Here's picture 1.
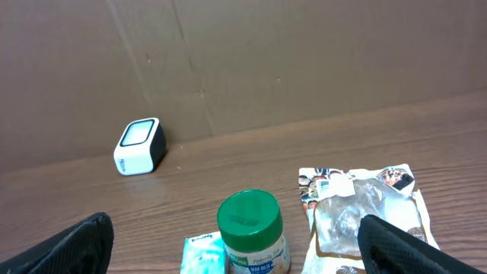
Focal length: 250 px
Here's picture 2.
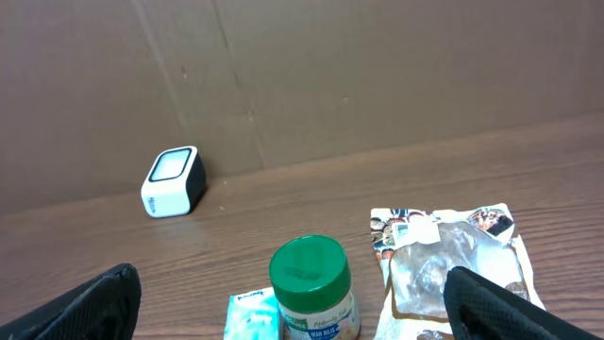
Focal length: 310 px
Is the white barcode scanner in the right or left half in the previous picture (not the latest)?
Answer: Left
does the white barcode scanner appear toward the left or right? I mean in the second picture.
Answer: Left
